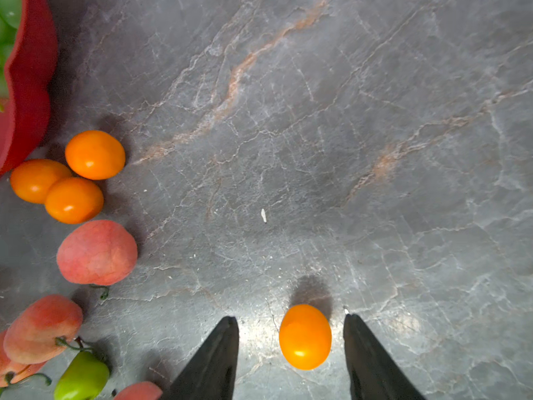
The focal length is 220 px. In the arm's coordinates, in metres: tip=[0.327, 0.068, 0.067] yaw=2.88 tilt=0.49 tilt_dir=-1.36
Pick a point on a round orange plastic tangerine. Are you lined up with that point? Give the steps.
Round orange plastic tangerine: at (304, 331)
Going straight down, the gripper lands at: (307, 274)
Gap right in the picture ~ 0.002 m
Gap up in the picture ~ -0.022 m
Picture right, in the arm's axes = (cos(yaw), sin(yaw)) = (cos(2.88), sin(2.88)) = (-0.966, 0.259)
Picture up, in the arm's axes = (-sin(yaw), cos(yaw)) = (-0.259, -0.966)
Move = gap right * picture right + gap up * picture up = 0.002 * (-0.966, 0.259) + (-0.022) * (-0.259, -0.966) = (0.004, 0.022) m
New position = tip + move = (0.327, 0.068) + (0.004, 0.022) = (0.331, 0.090) m
Distance to move = sqrt(0.004**2 + 0.022**2) = 0.022 m
Lined up (within 0.02 m)? 0.022 >= 0.02, so no
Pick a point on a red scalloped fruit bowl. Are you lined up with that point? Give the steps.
Red scalloped fruit bowl: at (27, 103)
Going straight down, the gripper lands at: (307, 274)
Gap right in the picture ~ -0.186 m
Gap up in the picture ~ 0.108 m
Picture right, in the arm's axes = (cos(yaw), sin(yaw)) = (cos(2.88), sin(2.88)) = (-0.966, 0.259)
Picture up, in the arm's axes = (-sin(yaw), cos(yaw)) = (-0.259, -0.966)
Move = gap right * picture right + gap up * picture up = -0.186 * (-0.966, 0.259) + 0.108 * (-0.259, -0.966) = (0.152, -0.153) m
New position = tip + move = (0.327, 0.068) + (0.152, -0.153) = (0.479, -0.085) m
Distance to move = sqrt(0.152**2 + (-0.153)**2) = 0.216 m
Lined up (within 0.02 m)? 0.216 >= 0.02, so no
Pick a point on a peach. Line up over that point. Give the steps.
Peach: at (98, 250)
Going straight down, the gripper lands at: (307, 274)
Gap right in the picture ~ -0.133 m
Gap up in the picture ~ 0.016 m
Picture right, in the arm's axes = (cos(yaw), sin(yaw)) = (cos(2.88), sin(2.88)) = (-0.966, 0.259)
Picture up, in the arm's axes = (-sin(yaw), cos(yaw)) = (-0.259, -0.966)
Move = gap right * picture right + gap up * picture up = -0.133 * (-0.966, 0.259) + 0.016 * (-0.259, -0.966) = (0.124, -0.050) m
New position = tip + move = (0.327, 0.068) + (0.124, -0.050) = (0.451, 0.018) m
Distance to move = sqrt(0.124**2 + (-0.050)**2) = 0.134 m
Lined up to begin with (within 0.02 m)? 0.134 >= 0.02, so no
